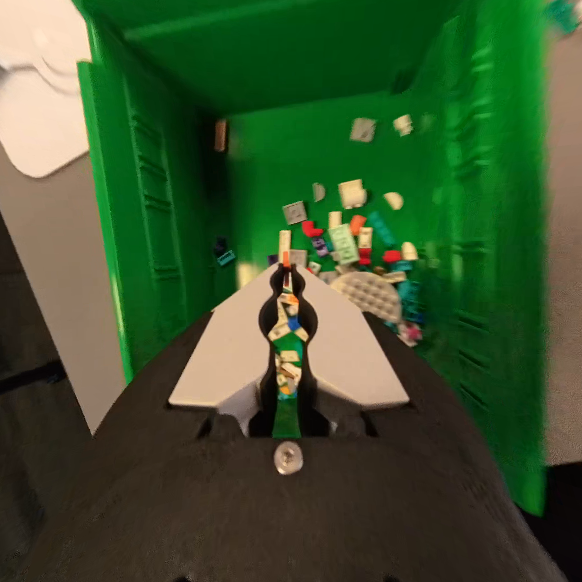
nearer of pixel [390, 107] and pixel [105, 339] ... Pixel [390, 107].
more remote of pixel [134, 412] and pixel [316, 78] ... Pixel [316, 78].
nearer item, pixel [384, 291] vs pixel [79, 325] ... Pixel [384, 291].
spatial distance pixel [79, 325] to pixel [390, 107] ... 0.356 m.
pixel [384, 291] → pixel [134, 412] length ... 0.182 m.
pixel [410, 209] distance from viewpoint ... 0.205 m.
